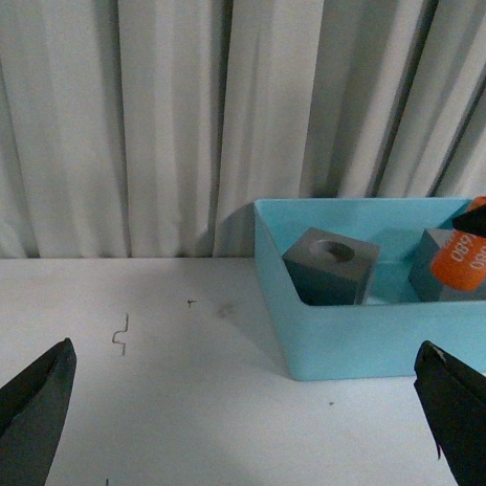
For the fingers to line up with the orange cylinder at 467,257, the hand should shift 26.9 centimeters right.
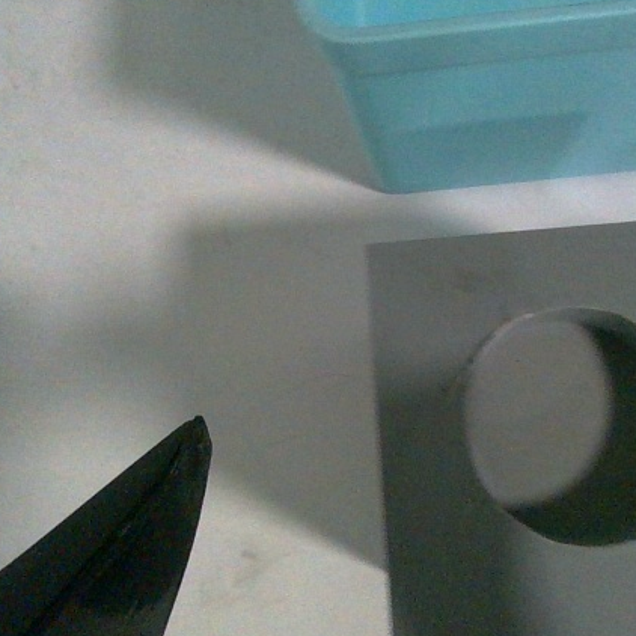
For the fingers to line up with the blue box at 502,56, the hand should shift 1.8 centimeters right.
